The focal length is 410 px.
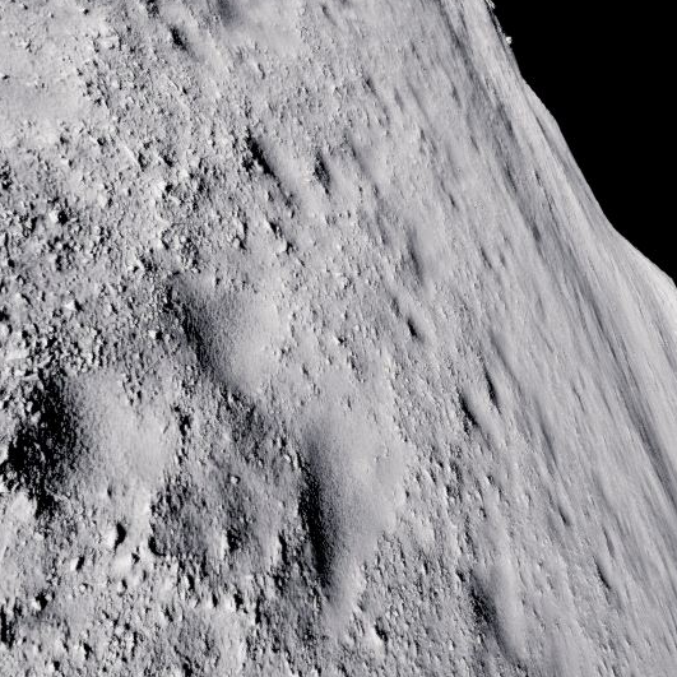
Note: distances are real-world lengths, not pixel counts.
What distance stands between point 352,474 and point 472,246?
600 centimetres

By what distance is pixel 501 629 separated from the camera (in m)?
4.48

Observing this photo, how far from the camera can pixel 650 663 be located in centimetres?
723

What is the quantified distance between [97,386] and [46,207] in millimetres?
1210

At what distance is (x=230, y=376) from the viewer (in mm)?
3060

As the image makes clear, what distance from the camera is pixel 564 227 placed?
18281mm

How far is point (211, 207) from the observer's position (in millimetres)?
3457

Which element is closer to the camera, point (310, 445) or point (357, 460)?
point (310, 445)

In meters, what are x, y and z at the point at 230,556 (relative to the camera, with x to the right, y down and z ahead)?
(-0.68, 1.33, 2.59)

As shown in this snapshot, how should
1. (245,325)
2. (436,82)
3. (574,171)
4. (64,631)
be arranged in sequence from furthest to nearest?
(574,171) → (436,82) → (245,325) → (64,631)

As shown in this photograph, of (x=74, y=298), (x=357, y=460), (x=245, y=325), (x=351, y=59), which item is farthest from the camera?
(x=351, y=59)

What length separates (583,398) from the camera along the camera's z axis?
10.4 m

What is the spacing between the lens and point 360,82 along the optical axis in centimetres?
681

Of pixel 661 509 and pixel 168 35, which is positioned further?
pixel 661 509

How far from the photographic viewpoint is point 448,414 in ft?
17.1

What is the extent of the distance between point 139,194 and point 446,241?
5539 mm

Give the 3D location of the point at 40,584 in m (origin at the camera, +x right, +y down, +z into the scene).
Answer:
(-1.36, 1.11, 1.88)

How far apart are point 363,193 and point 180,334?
373 centimetres

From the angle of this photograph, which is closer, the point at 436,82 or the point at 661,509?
the point at 436,82

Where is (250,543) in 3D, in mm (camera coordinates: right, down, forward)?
(-578, 1319, 2719)

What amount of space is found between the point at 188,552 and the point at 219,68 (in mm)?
4542

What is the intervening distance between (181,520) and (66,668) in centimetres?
75

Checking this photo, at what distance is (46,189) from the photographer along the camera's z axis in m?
2.50
